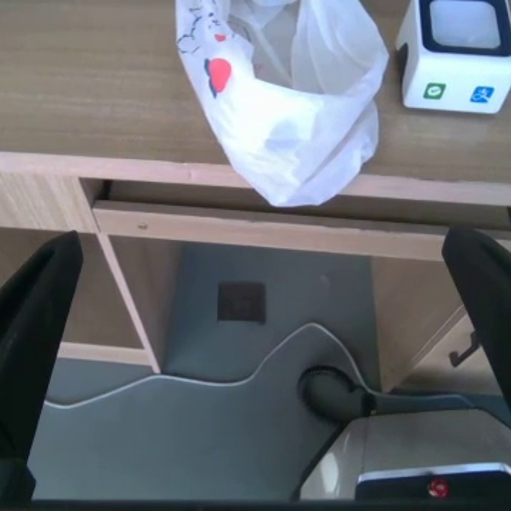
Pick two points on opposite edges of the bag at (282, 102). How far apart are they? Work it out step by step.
True size ≈ 15.1 cm
Edge pixels: (200, 102), (372, 102)
Size in pixels = 372 − 200 = 172 px
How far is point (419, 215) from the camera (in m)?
0.548
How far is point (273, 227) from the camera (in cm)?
55.3
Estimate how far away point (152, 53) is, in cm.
54.5
